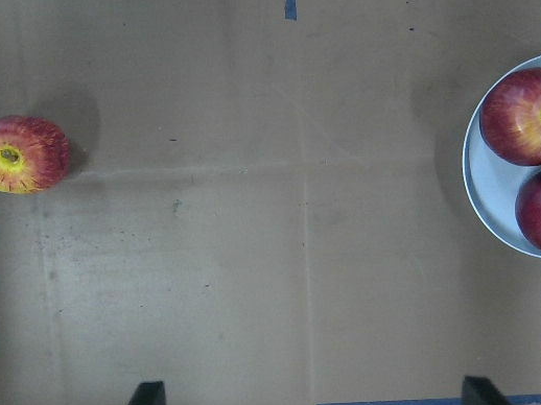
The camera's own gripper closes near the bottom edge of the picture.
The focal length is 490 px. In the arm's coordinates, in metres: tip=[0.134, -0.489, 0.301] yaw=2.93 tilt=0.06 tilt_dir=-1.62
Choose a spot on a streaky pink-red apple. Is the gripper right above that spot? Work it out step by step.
Streaky pink-red apple: pixel (534, 116)
Where the gripper would land: (293, 265)
Offset right in the picture ≈ 0.186 m
Offset up in the picture ≈ 0.123 m
Picture right, in the arm's axes = (cos(yaw), sin(yaw)) = (cos(2.93), sin(2.93)) = (-0.978, 0.210)
Picture up, in the arm's axes = (-sin(yaw), cos(yaw)) = (-0.210, -0.978)
Move = offset right · picture right + offset up · picture up = 0.186 · (-0.978, 0.210) + 0.123 · (-0.210, -0.978) = (-0.208, -0.081) m
Goal = tip + move = (0.134, -0.489) + (-0.208, -0.081) = (-0.074, -0.570) m
Distance to move = √((-0.208)² + (-0.081)²) = 0.223 m
Lined up (within 0.02 m)? 0.223 ≥ 0.02, so no
